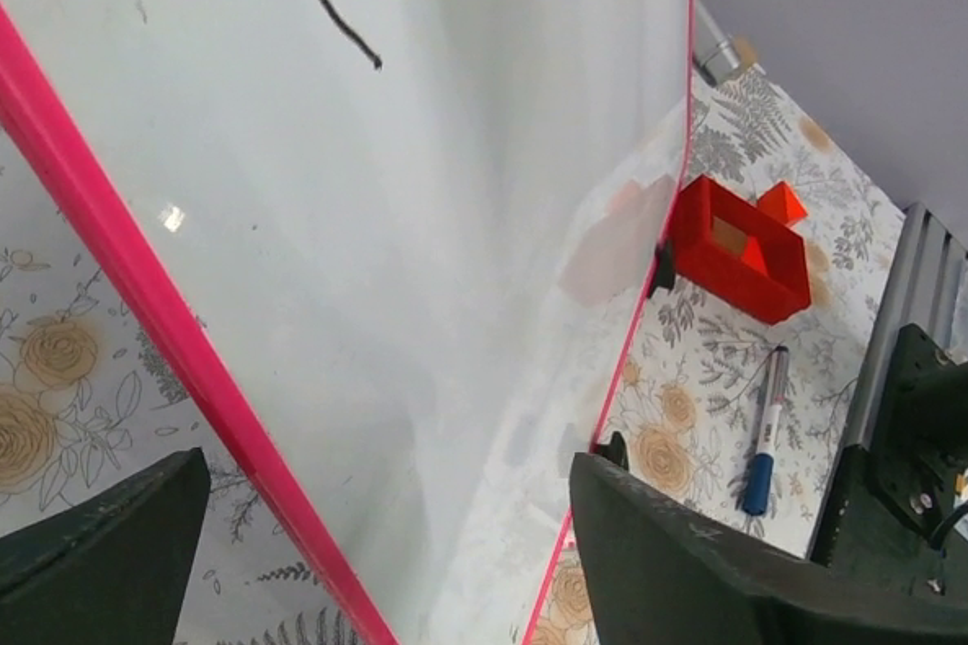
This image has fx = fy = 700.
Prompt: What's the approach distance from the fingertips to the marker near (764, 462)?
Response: 14.8 cm

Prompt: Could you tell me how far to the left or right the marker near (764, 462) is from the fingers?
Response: 22.2 cm to the right

